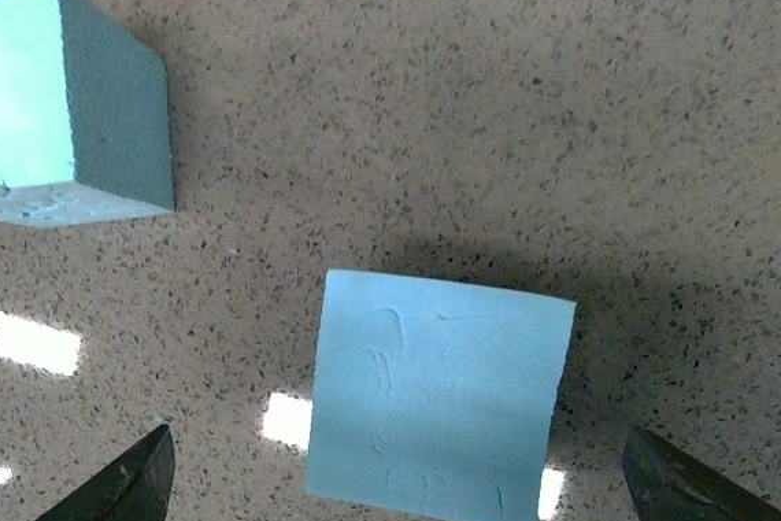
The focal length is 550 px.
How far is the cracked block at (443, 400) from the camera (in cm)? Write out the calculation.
Actual size ≈ 5.2 cm
Opposite edges: (315, 379), (549, 418)
Apparent size = √((549 − 315)² + (418 − 379)²) = 237 px
Distance from the camera = focal length × actual size ÷ apparent size = 550 × 5.2 ÷ 237 = 12.1 cm
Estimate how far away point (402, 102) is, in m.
0.179
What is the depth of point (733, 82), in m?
0.157
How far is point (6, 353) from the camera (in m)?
0.216
